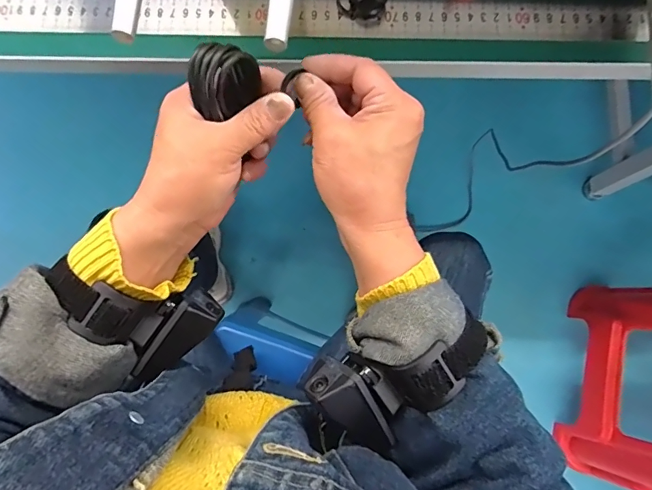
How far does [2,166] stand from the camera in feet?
4.932

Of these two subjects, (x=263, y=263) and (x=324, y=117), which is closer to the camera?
(x=324, y=117)

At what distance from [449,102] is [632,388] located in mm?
856

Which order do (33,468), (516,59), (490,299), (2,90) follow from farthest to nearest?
(2,90), (490,299), (516,59), (33,468)

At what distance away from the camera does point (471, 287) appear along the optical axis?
545mm

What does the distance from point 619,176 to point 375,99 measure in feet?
3.220

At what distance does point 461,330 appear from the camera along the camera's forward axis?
25.9cm

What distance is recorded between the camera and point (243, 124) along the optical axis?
0.248 meters

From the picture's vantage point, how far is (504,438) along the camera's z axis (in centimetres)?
24.4

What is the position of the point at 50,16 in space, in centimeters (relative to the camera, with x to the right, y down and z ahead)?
(-21.5, -17.8, 34.1)

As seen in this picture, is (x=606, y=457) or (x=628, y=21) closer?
(x=628, y=21)

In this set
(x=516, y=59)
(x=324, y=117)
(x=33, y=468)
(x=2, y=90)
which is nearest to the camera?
(x=33, y=468)

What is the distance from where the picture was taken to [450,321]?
9.99 inches

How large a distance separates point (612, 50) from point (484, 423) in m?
0.287

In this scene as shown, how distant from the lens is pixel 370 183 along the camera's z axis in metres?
0.244

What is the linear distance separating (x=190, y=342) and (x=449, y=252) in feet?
1.233

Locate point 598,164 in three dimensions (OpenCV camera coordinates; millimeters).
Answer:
(668, -198, 1096)

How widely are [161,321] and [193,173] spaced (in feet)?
0.347

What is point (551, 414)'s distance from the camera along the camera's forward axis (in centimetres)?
101.2

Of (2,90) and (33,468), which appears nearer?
(33,468)

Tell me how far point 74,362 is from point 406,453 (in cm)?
20.3

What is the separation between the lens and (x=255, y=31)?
342mm

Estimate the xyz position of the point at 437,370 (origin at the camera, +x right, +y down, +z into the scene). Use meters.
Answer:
(0.062, 0.070, 0.246)
